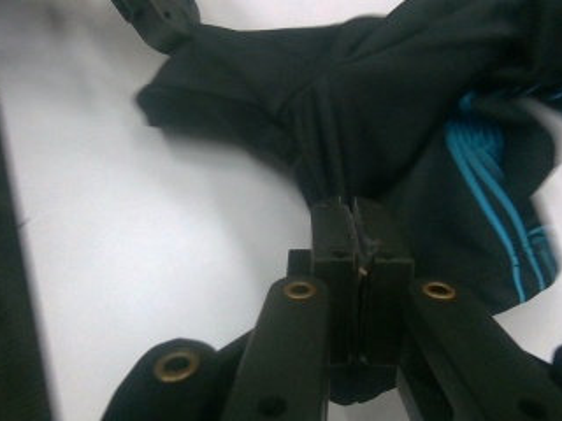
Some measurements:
the surface at [271, 244] distance from the surface at [192, 271]: 37 mm.
the surface at [215, 102] depth (from camera): 184 mm.
the surface at [100, 253] distance to camera: 177 mm.
